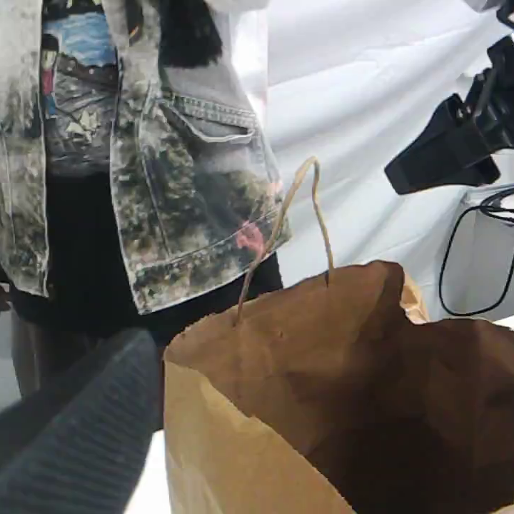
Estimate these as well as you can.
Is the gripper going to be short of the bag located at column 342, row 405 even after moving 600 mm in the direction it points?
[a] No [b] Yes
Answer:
a
